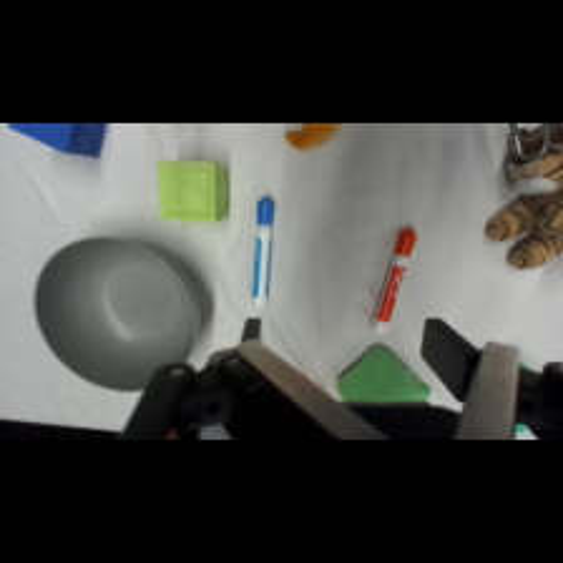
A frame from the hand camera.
Q1. So how far away from us is the red pen near (395, 275) in this picture?
A1. The distance between the lens and the red pen near (395, 275) is 12.8 inches.

Q2. Distance of the green cube near (194, 192) from camera < 20 inches? Answer yes or no.
A2. Yes

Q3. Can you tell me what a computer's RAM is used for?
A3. Temporarily storing data in use

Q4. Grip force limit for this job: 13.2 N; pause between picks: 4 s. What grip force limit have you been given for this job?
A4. 13.2 N

Q5. Which is the closer of the two, the striped plush toy near (536, 202) or the point at (33, 267)?
A5. For the striped plush toy near (536, 202) versus the point at (33, 267), closer to the camera is the striped plush toy near (536, 202).

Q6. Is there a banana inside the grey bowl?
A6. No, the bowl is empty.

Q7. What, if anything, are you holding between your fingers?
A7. I don't appear to be holding anything.

Q8. Quick sanity check: the blue pen near (262, 250) more than 10 inches out from the camera? Answer yes or no.
A8. Yes

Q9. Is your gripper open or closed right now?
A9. My gripper is open.

